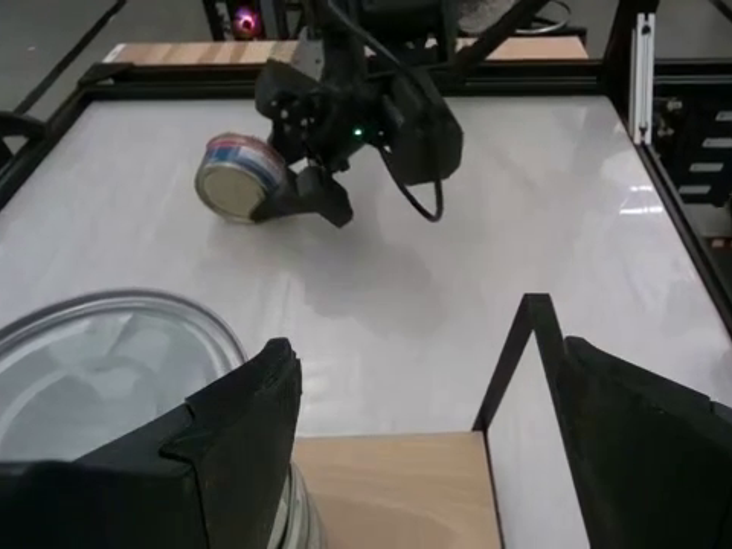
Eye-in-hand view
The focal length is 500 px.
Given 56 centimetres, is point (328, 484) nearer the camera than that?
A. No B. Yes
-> B.
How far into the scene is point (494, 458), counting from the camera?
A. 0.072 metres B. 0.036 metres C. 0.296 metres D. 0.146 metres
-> C.
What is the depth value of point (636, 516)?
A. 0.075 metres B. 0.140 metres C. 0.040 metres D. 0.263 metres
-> A.
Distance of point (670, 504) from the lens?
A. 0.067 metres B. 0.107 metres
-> A.
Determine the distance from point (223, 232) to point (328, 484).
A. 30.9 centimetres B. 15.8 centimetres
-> A.
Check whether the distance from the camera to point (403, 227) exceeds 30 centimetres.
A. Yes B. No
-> A.
